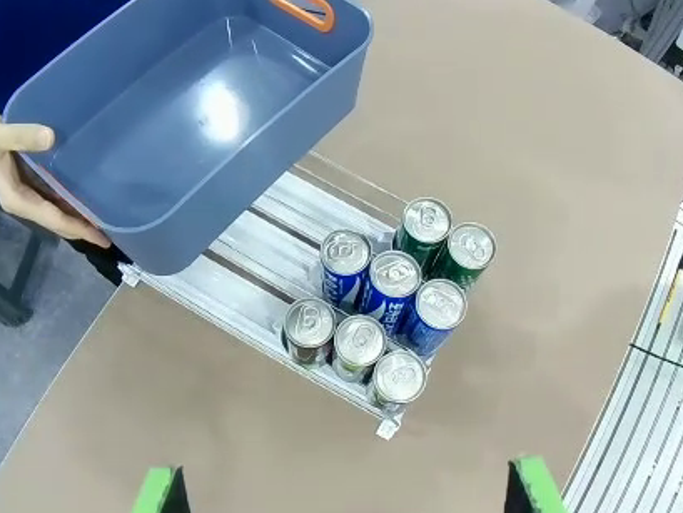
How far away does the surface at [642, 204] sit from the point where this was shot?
0.791 m.
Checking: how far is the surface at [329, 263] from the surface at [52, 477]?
0.427 m.
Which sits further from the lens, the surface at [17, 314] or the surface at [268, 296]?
The surface at [17, 314].
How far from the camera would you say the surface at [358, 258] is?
0.574 m.
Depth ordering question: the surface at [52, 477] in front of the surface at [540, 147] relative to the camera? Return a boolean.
True
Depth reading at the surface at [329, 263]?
0.573 m.
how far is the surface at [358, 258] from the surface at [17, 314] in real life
1.384 m.
